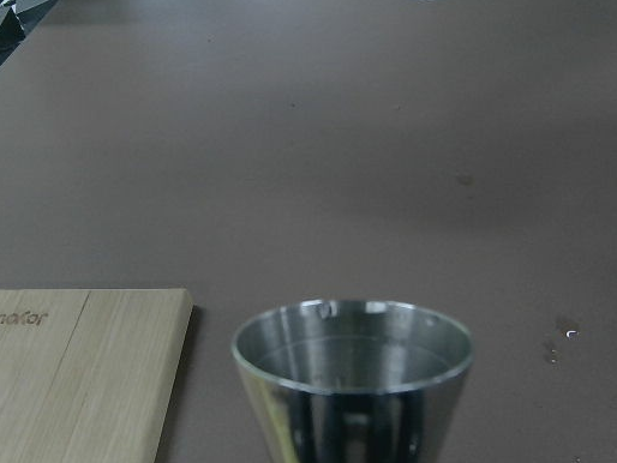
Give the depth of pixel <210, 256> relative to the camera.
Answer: Its depth is about 388 millimetres.
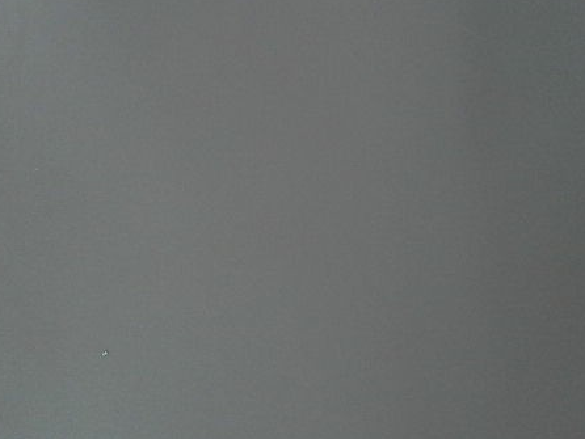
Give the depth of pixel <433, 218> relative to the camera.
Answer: Its depth is about 380 millimetres.
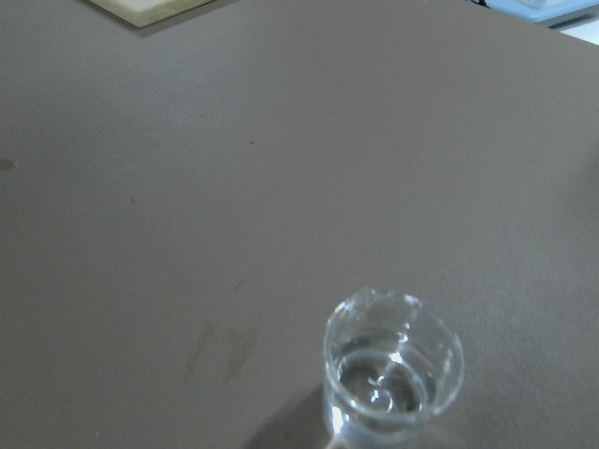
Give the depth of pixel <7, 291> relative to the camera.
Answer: Its depth is about 240 millimetres.
